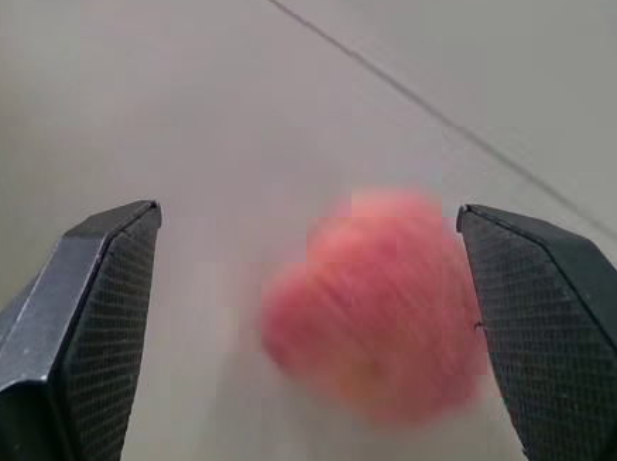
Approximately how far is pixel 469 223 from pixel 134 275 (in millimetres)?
61

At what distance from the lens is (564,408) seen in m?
0.07

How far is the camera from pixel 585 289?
2.82 inches

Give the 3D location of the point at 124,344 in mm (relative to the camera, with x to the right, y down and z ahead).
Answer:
(-26, 16, 78)

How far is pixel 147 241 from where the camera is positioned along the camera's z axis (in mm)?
93

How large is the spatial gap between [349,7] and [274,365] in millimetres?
200

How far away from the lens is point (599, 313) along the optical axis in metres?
0.07

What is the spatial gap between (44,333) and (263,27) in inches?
8.63

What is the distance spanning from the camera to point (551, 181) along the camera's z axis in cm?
28.1

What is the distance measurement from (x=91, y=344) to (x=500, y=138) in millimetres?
255

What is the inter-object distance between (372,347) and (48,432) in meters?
0.09

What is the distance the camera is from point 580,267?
0.07m

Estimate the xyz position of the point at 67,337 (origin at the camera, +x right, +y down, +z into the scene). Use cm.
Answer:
(-2.7, 1.2, 6.0)

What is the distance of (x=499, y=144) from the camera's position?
0.916ft

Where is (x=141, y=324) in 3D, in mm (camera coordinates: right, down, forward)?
(-27, 15, 89)

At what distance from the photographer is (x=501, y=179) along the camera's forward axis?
0.873 ft

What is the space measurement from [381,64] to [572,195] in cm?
11.2

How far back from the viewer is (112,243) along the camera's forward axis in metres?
0.07
